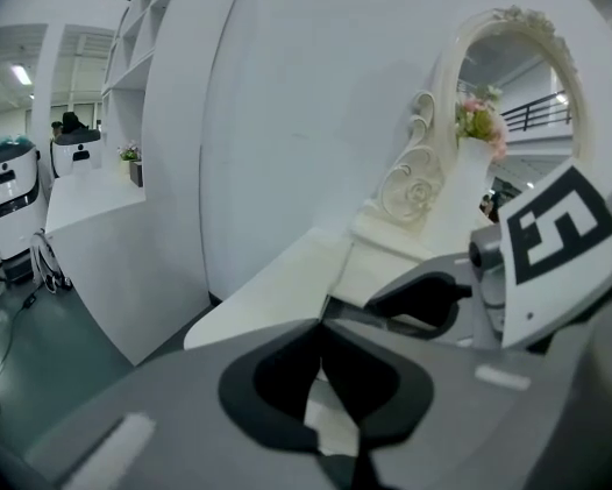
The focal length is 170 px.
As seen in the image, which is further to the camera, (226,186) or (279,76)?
(226,186)

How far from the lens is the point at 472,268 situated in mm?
101

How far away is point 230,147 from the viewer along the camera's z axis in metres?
0.554

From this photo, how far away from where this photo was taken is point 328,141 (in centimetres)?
42.8

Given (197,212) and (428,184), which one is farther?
(197,212)

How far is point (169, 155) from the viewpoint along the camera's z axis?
50.3 cm

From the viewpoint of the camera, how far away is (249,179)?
22.63 inches

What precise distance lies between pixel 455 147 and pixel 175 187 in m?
0.892

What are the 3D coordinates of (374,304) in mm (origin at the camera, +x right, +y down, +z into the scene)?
(68, 61, 166)

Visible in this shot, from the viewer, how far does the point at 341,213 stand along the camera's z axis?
492mm

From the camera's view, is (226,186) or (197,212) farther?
(197,212)

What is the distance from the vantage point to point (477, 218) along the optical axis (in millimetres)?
311

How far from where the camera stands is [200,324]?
8.05 inches

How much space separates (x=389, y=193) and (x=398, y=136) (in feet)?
0.488

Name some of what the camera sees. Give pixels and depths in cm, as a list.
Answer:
- white wall panel (287, 109): 43.3 cm

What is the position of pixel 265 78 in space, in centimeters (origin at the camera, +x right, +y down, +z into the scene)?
(-13.5, -52.2, 41.2)

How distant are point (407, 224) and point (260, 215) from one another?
47.6 centimetres

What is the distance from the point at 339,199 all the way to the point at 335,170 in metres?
0.082
